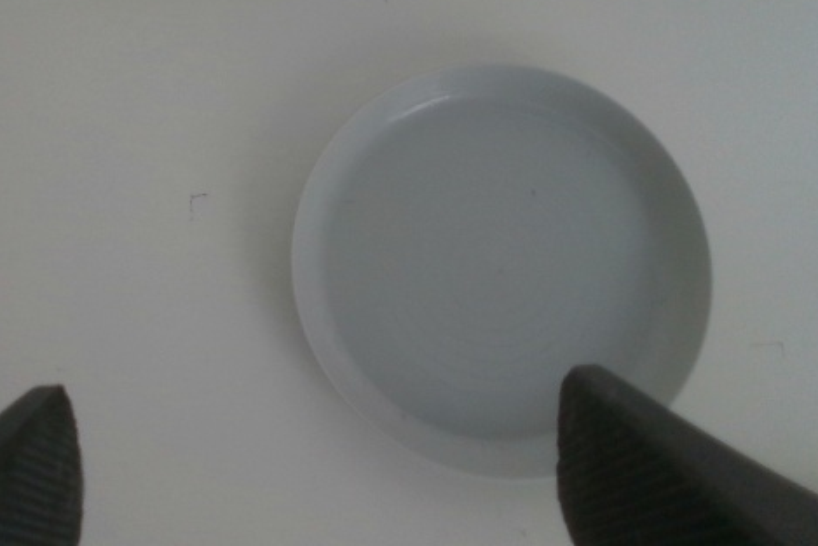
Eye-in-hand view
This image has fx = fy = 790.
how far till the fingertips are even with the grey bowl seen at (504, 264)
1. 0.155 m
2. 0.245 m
2.
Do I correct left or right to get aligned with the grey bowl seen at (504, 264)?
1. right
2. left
1.
